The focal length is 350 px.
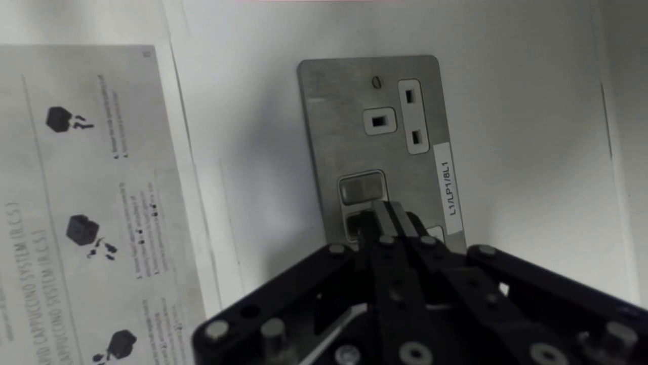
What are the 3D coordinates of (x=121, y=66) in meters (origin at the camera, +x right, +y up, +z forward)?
(-0.075, 0.044, 0.132)

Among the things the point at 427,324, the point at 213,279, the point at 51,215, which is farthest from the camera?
the point at 213,279

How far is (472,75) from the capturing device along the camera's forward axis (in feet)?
0.68

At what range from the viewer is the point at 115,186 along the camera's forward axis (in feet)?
0.43

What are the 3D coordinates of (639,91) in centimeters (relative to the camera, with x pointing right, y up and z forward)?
(22.7, 6.4, 24.5)

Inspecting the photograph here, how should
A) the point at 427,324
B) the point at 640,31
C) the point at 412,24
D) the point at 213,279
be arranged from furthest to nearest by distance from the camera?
the point at 640,31 → the point at 412,24 → the point at 213,279 → the point at 427,324

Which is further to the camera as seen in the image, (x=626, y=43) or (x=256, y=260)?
(x=626, y=43)

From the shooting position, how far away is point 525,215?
0.730 ft

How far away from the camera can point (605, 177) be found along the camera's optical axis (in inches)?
10.21

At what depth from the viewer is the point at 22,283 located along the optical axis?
11.7 cm

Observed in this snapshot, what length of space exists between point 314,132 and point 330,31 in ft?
0.17

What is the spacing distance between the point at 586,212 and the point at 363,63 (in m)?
0.20

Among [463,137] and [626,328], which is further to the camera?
[463,137]

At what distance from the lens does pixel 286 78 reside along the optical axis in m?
0.16

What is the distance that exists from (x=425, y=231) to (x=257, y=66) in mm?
101

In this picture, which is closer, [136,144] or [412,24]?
[136,144]

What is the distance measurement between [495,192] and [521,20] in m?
0.12

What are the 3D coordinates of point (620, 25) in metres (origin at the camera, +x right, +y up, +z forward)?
(0.216, 0.112, 0.248)

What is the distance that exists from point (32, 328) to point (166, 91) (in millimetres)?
95

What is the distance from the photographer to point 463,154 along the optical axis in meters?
0.20

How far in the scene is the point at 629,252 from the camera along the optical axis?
0.27 m

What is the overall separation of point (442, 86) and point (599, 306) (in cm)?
13.7

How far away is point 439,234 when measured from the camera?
7.58 inches
